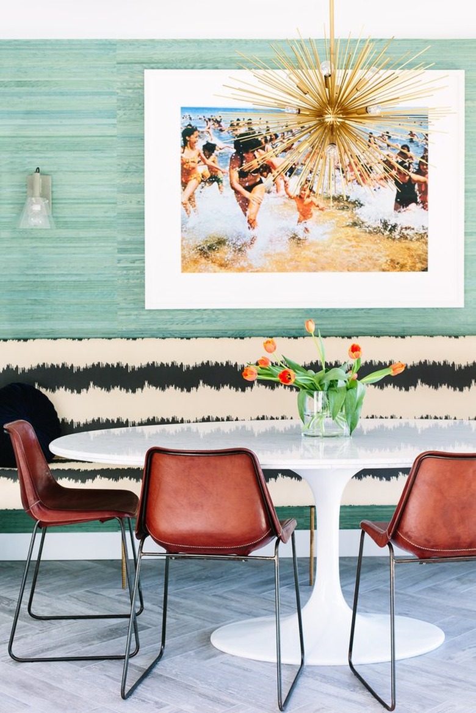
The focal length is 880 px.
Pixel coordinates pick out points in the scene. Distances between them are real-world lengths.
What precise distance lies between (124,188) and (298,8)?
1197 millimetres

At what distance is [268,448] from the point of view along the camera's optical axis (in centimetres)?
265

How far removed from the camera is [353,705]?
8.00ft

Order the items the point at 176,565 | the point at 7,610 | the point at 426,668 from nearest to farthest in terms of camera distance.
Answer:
1. the point at 426,668
2. the point at 7,610
3. the point at 176,565

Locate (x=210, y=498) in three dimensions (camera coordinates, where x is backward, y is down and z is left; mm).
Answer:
(-2420, 394, 77)

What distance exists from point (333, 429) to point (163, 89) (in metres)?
2.25

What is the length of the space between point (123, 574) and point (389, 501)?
1.18 m

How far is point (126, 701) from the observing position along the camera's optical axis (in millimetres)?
2473

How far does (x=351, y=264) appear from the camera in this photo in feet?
14.6

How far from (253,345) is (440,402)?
0.96 metres

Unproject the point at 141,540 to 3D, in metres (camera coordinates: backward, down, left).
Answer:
(-2.56, 0.54, 0.28)

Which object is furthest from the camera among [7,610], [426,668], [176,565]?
[176,565]

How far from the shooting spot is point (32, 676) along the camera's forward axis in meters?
2.68

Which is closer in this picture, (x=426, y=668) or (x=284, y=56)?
(x=426, y=668)

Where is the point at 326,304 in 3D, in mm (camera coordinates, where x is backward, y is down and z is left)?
(-4453, -265, -448)

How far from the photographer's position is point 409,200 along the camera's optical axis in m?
4.46

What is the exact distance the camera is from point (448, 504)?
2389 millimetres

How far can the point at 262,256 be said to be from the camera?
4434 millimetres

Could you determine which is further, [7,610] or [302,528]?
[302,528]

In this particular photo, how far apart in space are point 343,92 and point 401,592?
1.99 meters

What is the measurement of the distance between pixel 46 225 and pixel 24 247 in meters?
0.17

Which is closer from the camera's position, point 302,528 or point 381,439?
point 381,439

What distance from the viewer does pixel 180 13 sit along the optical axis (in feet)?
13.3
